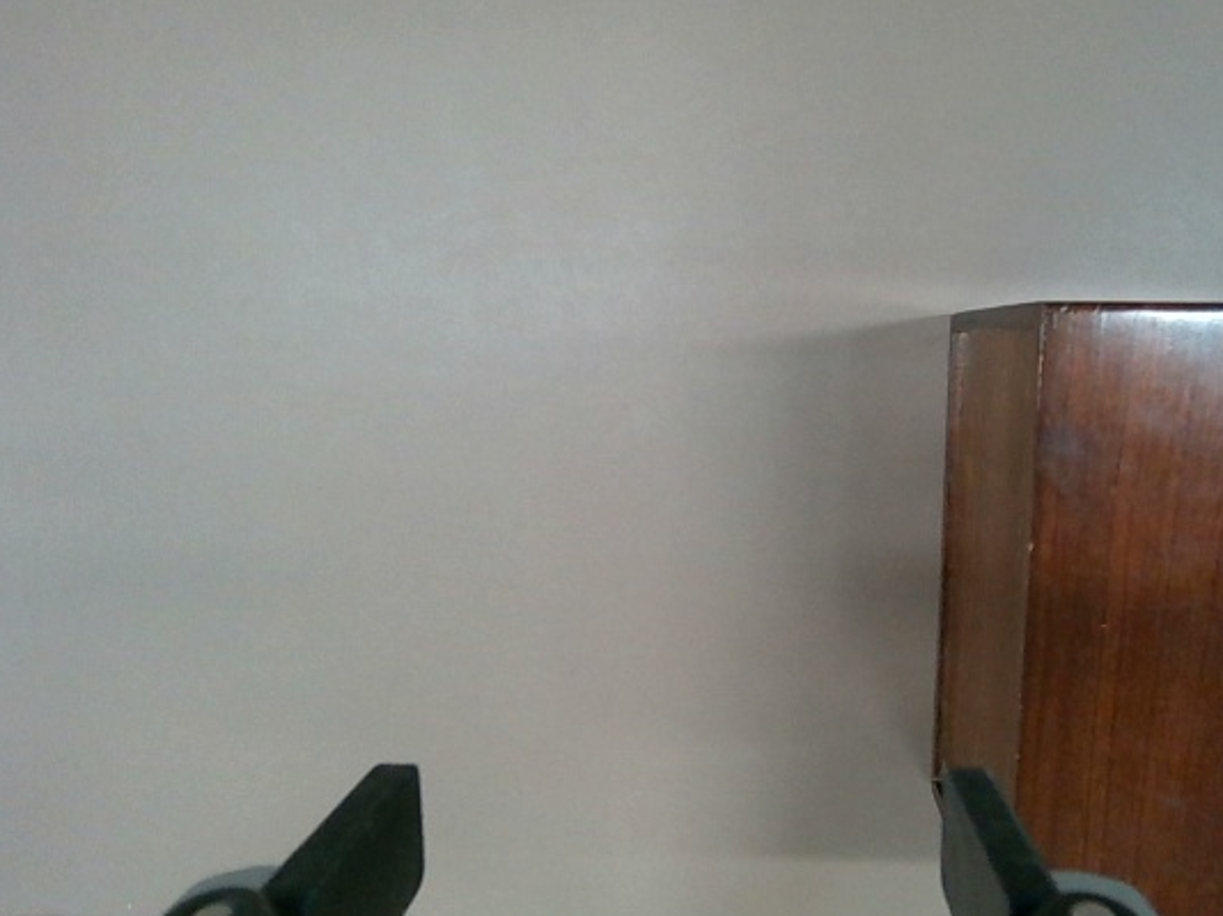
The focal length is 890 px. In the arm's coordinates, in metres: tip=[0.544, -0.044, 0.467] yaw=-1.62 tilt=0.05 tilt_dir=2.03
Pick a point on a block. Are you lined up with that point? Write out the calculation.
Block: at (1201, 627)
Going straight down, the gripper lands at: (752, 491)
Offset right in the picture ≈ 0.217 m
Offset up in the picture ≈ -0.041 m
Picture right, in the arm's axes = (cos(yaw), sin(yaw)) = (cos(-1.62), sin(-1.62)) = (-0.049, -0.999)
Picture up, in the arm's axes = (-sin(yaw), cos(yaw)) = (0.999, -0.049)
Move = offset right × picture right + offset up × picture up = 0.217 × (-0.049, -0.999) + (-0.041) × (0.999, -0.049) = (-0.052, -0.215) m
Target = tip + move = (0.544, -0.044) + (-0.052, -0.215) = (0.492, -0.259) m
Length of the move = √((-0.052)² + (-0.215)²) = 0.221 m
Lined up (within 0.02 m)? 0.221 ≥ 0.02, so no
